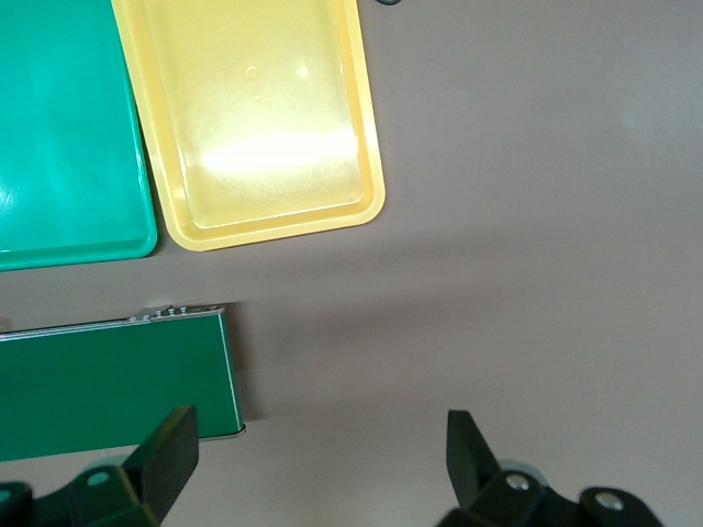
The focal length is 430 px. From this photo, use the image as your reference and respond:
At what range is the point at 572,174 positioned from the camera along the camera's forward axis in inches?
21.14

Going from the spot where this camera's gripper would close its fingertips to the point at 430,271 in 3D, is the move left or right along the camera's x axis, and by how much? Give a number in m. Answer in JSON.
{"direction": "right", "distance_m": 0.109}

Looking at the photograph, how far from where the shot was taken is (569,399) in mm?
590

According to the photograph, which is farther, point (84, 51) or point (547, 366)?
point (547, 366)

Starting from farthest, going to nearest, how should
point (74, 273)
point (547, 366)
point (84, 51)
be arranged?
point (547, 366) → point (74, 273) → point (84, 51)

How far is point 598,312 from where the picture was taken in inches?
22.43

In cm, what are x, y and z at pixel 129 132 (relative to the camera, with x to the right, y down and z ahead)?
(-26.8, -15.8, 50.1)

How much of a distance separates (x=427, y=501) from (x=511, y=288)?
0.331 metres

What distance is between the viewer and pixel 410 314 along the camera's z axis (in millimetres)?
561

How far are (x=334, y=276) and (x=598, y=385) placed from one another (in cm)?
39.9

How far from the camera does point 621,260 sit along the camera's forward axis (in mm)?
559

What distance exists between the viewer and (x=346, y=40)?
494mm

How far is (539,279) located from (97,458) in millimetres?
651

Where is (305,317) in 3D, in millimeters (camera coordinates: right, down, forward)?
(-63, 69, 558)

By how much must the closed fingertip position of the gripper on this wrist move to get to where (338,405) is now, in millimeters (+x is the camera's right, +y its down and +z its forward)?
(-10, 132, 416)

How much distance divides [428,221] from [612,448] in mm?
427

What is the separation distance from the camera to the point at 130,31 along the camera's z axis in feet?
1.530

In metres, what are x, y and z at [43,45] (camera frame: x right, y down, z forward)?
(-0.363, -0.257, 0.492)

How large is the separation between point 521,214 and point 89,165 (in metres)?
0.542

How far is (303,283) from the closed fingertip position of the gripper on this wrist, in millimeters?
391

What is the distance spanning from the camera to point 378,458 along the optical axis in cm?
59.6

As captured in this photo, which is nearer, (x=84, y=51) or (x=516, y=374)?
(x=84, y=51)

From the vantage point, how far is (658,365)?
586 millimetres

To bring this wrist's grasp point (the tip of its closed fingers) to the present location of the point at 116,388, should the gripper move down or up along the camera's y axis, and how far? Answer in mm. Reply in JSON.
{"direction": "down", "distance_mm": 84}

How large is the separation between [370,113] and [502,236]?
0.228 metres

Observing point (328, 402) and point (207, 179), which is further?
point (328, 402)

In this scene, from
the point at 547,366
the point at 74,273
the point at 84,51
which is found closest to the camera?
the point at 84,51
